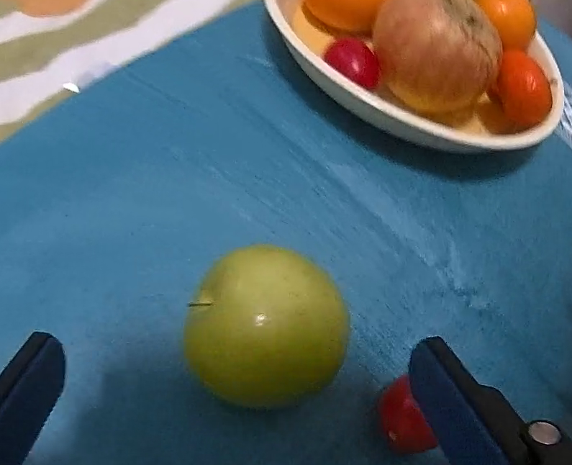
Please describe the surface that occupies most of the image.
The surface is predominantly blue and appears largely plain.
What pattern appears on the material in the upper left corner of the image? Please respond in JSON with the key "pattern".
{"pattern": "stripes"}
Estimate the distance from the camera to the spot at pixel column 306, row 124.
22.4 centimeters
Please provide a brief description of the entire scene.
A green, apple-like fruit rests on a blue surface, with a small red round object near the dark gripper fingers at the bottom of the image. A pale bowl containing red, orange and yellowish round items that resemble fruit is partly visible at the upper right.
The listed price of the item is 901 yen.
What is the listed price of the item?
The listed price of the item is 901 yen.
